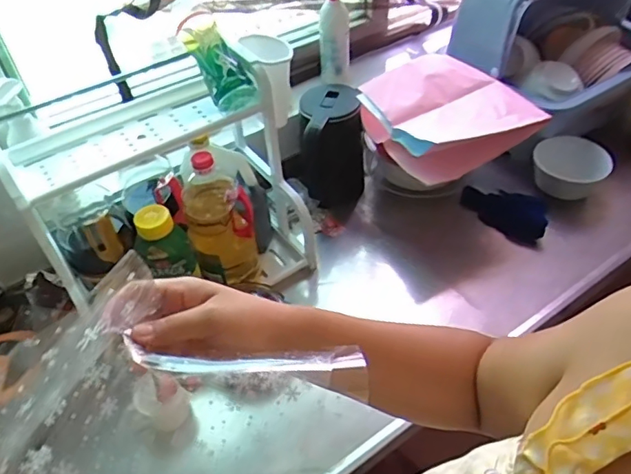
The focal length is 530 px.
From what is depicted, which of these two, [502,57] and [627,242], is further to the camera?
[502,57]

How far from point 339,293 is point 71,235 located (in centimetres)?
45.3

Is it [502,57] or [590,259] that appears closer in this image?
[590,259]

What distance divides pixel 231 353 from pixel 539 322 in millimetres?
662

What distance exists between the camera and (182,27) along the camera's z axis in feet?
2.640

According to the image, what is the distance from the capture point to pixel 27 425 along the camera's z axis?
1.117ft

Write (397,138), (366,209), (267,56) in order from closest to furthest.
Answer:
1. (267,56)
2. (397,138)
3. (366,209)

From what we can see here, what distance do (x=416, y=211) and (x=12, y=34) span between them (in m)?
0.809

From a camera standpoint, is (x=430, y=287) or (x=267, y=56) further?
(x=430, y=287)

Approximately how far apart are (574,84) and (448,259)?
449 millimetres

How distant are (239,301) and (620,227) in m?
0.904

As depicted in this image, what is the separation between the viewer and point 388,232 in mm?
1079

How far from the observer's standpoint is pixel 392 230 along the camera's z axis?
1.079 metres

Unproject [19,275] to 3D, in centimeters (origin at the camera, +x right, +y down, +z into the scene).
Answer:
(-48.6, 6.4, 87.4)

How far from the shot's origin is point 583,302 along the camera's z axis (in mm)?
908

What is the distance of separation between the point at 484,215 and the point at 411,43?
47.6cm

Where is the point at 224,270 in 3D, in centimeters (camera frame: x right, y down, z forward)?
(-15.1, 5.5, 88.1)

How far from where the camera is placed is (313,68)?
3.814 ft

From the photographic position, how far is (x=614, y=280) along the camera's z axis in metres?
0.943

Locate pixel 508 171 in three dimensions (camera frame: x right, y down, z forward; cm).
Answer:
(41.4, -13.9, 113.8)

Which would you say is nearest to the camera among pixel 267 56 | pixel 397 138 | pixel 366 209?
pixel 267 56

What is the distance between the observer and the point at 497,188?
110.5cm

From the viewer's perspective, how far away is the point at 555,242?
40.22 inches
